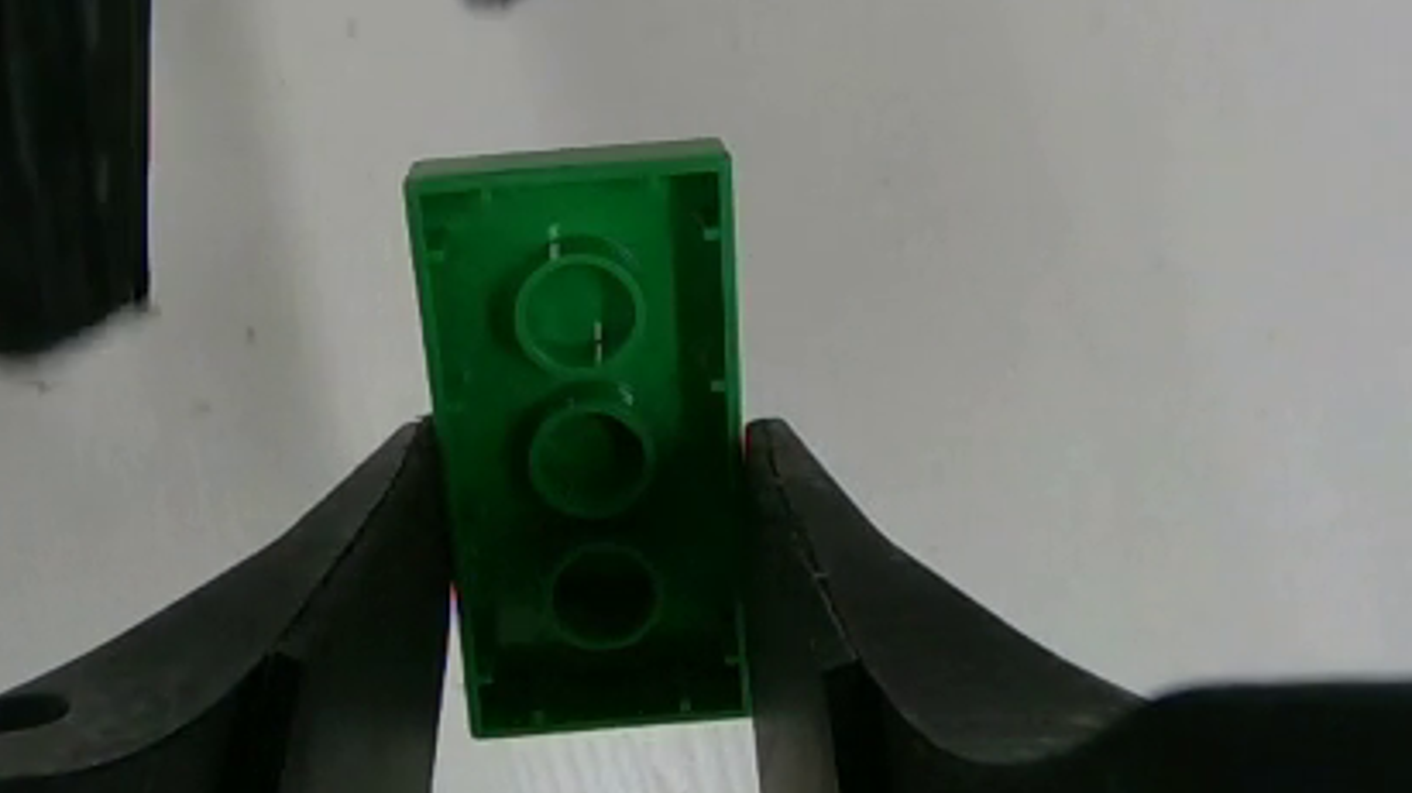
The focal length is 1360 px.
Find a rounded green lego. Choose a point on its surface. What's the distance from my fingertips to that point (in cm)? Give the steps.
Where the fingertips would meet: at (601, 457), depth ≈ 14.9 cm
Rounded green lego: at (609, 599), depth ≈ 14.0 cm
Ahead = object depth - fingertip depth = 14.0 - 14.9 = -0.9 cm
Right of the fingertips ≈ 0.1 cm
Down from the fingertips ≈ 1.4 cm
Straight-line distance = sqrt(ahead^2 + right^2 + down^2) = sqrt((-0.9)^2 + 0.1^2 + 1.4^2) = 1.7 cm
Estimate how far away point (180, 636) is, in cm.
8.9
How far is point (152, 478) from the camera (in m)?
0.29
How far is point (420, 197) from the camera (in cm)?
12.5
